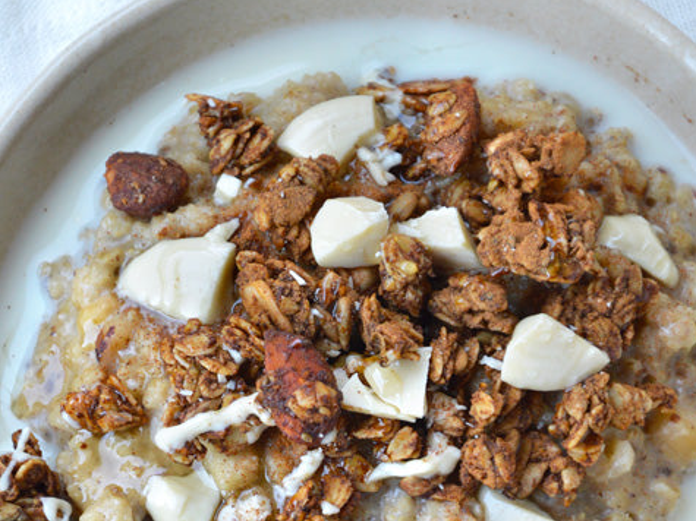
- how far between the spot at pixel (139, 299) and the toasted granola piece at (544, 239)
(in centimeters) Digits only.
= 8.4
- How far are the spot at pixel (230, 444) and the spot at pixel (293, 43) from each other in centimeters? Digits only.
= 9.8
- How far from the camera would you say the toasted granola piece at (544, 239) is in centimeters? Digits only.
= 27.6
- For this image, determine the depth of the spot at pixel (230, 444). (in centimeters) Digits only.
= 28.0
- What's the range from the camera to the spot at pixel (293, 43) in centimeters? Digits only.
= 31.7
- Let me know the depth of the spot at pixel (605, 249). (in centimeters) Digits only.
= 29.0
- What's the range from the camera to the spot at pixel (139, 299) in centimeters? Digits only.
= 28.9
